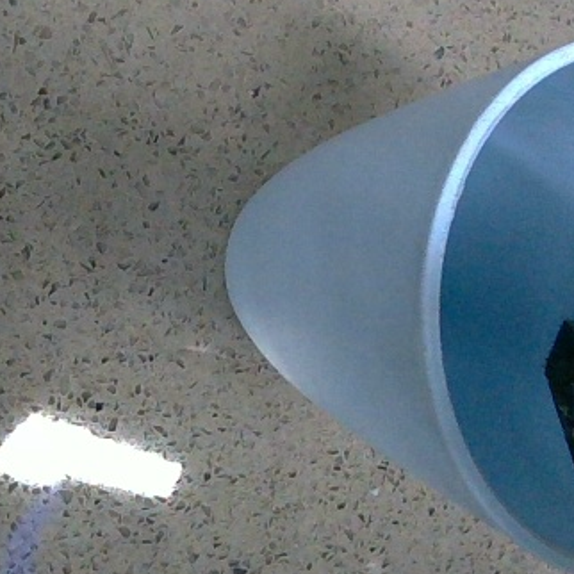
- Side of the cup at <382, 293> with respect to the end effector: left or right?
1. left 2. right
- 2
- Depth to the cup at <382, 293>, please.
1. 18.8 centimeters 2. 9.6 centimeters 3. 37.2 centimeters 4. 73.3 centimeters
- 2
